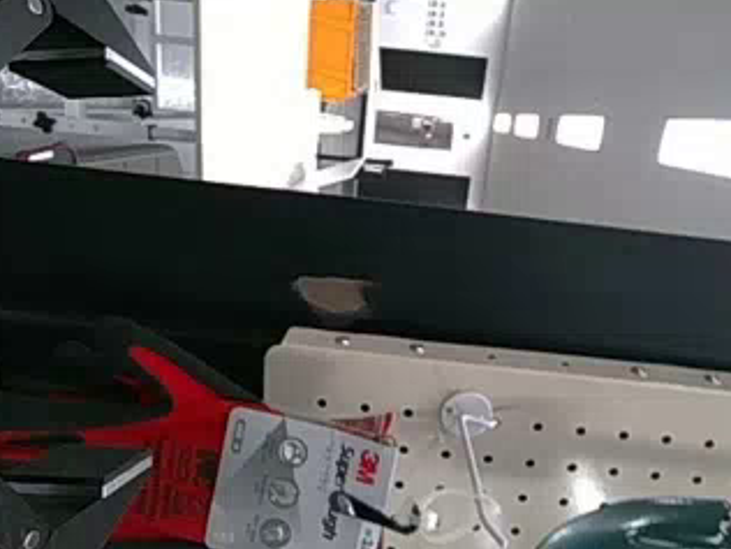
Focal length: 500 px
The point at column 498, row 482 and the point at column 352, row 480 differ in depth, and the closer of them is the point at column 352, row 480.
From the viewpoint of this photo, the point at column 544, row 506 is 34.8 cm away.
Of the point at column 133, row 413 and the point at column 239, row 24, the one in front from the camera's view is the point at column 133, row 413.
